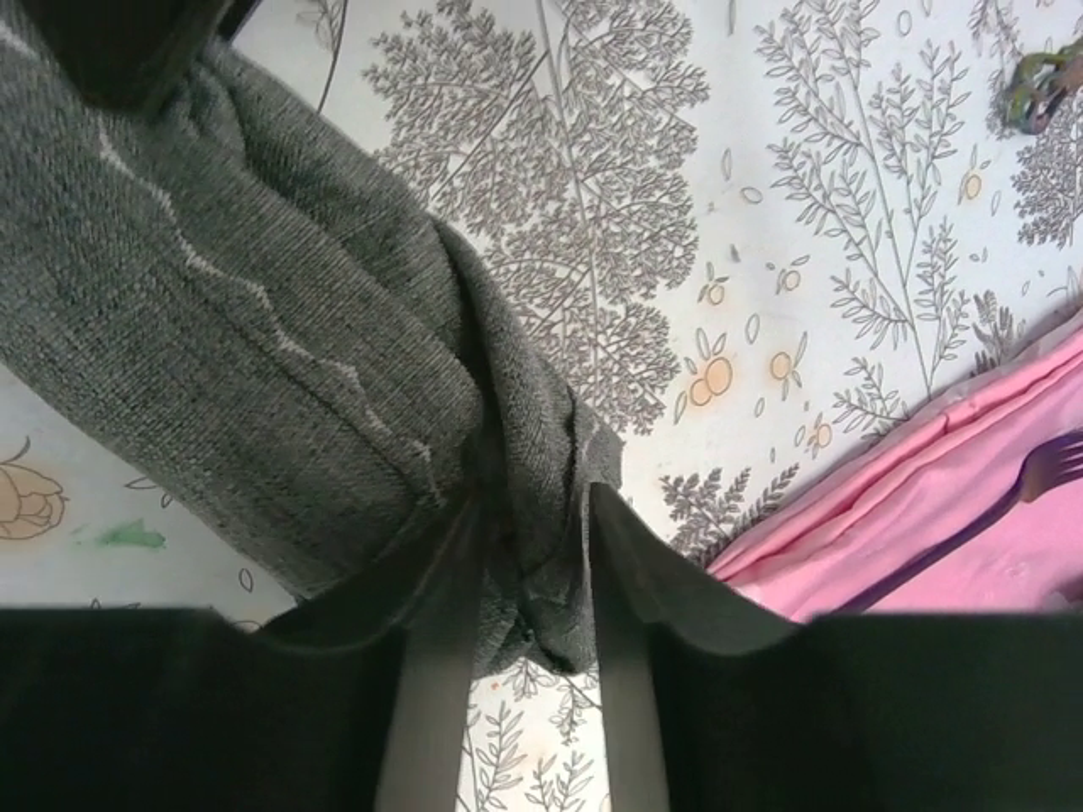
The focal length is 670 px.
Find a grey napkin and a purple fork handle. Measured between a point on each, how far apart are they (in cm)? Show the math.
Grey napkin: at (230, 296), depth: about 12.0 cm
Purple fork handle: at (870, 596), depth: about 25.0 cm
Difference in the image plane: about 20.2 cm
Depth difference = 25.0 - 12.0 = 13.0 cm
Total distance = sqrt(difference in the image plane^2 + depth difference^2) = sqrt(20.2^2 + 13.0^2) = 24.0 cm
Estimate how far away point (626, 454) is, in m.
0.19
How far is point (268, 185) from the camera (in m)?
0.12
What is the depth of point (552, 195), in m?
0.16
